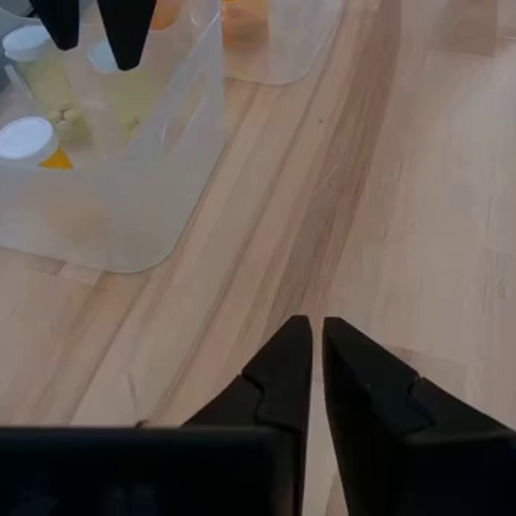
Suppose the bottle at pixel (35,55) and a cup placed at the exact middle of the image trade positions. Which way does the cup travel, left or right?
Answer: left
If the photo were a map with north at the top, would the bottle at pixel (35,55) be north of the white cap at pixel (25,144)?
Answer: yes
